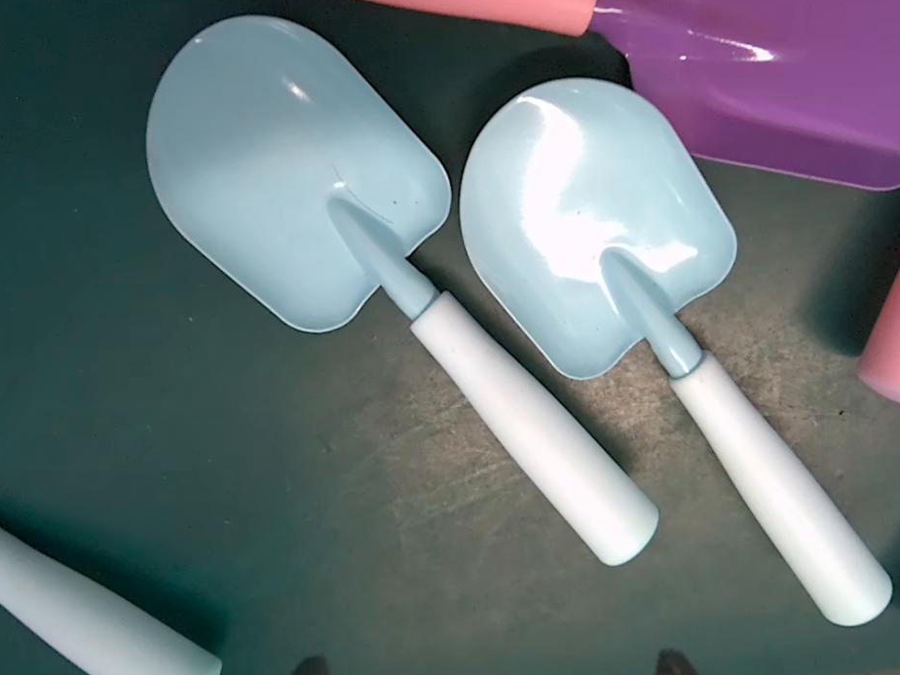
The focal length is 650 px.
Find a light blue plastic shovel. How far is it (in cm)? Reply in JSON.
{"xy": [591, 217], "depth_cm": 20.6}
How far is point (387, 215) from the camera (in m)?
0.209
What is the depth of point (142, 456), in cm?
24.1
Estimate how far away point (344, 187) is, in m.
0.205
